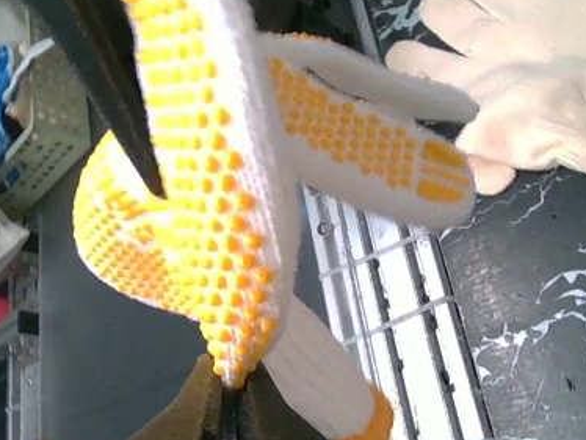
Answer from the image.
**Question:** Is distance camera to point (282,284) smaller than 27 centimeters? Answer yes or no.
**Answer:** Yes.

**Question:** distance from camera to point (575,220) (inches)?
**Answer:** 14.1

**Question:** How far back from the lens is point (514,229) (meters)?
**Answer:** 0.379

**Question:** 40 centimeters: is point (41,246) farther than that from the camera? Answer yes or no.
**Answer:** Yes.

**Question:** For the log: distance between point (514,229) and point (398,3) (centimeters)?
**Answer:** 20.7

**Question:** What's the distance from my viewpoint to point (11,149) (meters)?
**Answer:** 0.692

